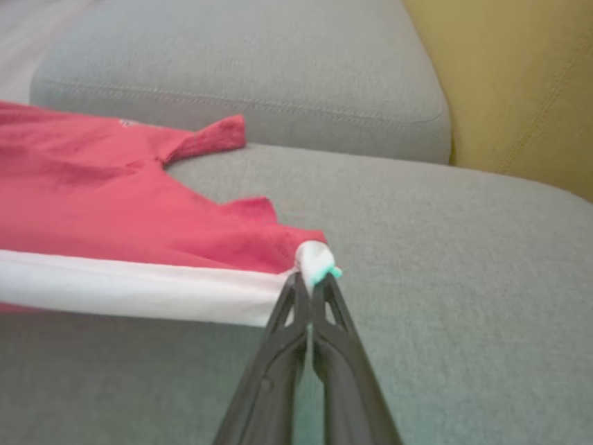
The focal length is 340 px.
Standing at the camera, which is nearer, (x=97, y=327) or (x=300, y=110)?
(x=97, y=327)

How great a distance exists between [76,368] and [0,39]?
1.56 metres

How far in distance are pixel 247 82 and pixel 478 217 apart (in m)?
0.30

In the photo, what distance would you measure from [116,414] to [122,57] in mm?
420

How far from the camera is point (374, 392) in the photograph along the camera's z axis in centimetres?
6.1

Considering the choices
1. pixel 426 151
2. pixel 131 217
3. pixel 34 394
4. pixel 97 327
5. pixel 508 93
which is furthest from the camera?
pixel 426 151

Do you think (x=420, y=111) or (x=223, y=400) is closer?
(x=223, y=400)

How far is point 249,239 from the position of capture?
169 millimetres

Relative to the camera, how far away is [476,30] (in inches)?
18.21

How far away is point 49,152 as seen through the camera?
235 millimetres

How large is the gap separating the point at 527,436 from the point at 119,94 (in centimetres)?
47.8

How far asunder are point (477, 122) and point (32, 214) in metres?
0.47

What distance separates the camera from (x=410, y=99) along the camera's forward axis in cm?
43.9

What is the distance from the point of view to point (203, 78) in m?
0.42

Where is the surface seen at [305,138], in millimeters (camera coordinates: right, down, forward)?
(11, -100, 421)

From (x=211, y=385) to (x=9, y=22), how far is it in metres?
1.75

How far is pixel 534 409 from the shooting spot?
154 millimetres

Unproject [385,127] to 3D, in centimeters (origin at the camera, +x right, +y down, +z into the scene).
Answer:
(10.9, -11.4, 42.4)

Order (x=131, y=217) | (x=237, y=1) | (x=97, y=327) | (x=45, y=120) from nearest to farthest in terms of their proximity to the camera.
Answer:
1. (x=97, y=327)
2. (x=131, y=217)
3. (x=45, y=120)
4. (x=237, y=1)

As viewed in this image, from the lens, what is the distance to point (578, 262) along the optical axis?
0.24 metres

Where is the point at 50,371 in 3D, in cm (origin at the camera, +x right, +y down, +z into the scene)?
(-10.6, 6.4, 14.1)

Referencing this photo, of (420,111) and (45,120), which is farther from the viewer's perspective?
(420,111)

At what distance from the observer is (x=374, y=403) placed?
0.06 metres
